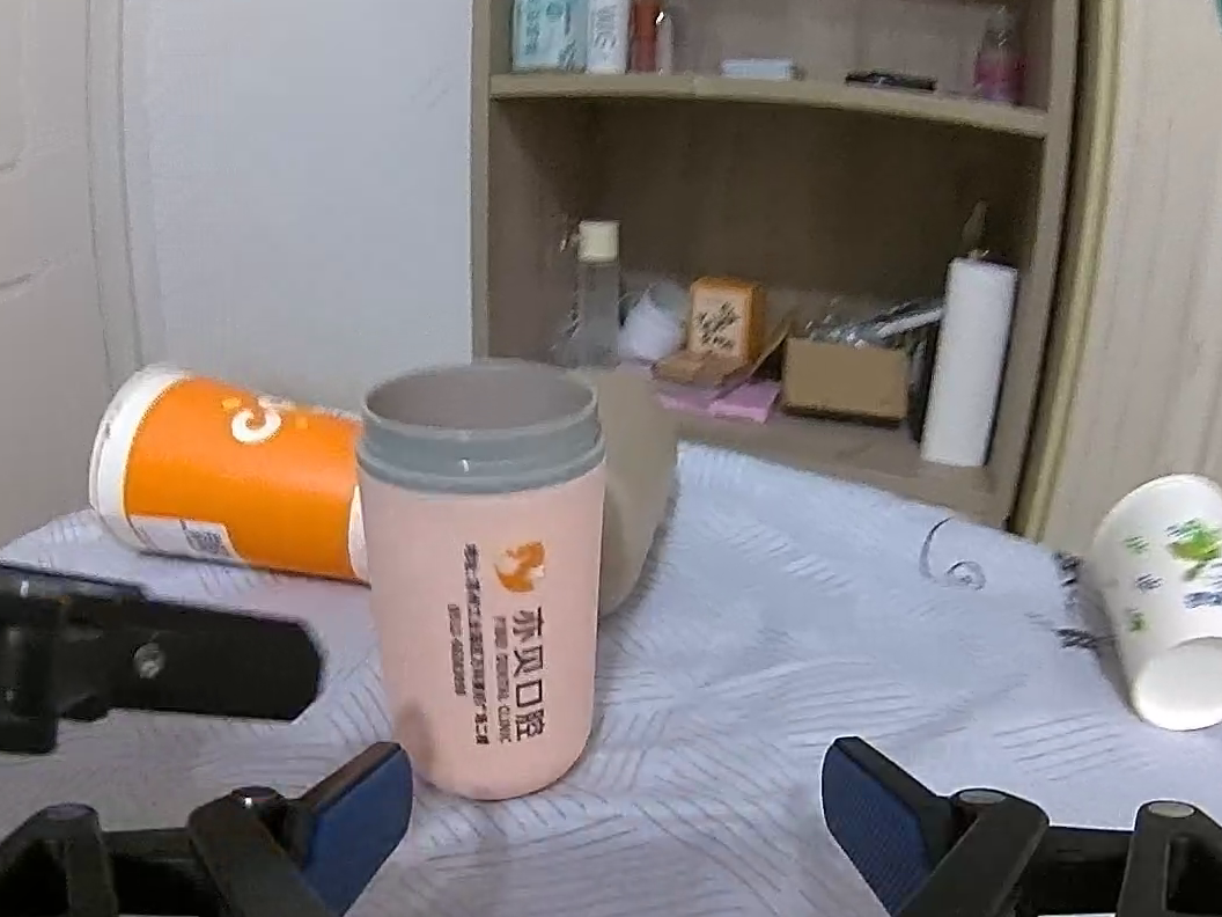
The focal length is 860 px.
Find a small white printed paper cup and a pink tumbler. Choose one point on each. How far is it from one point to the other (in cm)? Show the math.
Small white printed paper cup: at (1164, 552), depth ≈ 27.8 cm
Pink tumbler: at (483, 475), depth ≈ 18.6 cm
Difference in the image plane ≈ 23.7 cm
Depth difference = 27.8 − 18.6 = 9.2 cm
Distance = √(difference in the image plane² + depth difference²) = √(23.7² + 9.2²) = 25.4 cm
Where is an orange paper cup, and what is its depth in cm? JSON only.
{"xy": [206, 469], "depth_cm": 31.6}
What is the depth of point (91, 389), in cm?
124.8
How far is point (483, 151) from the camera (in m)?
0.693
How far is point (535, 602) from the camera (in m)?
0.206
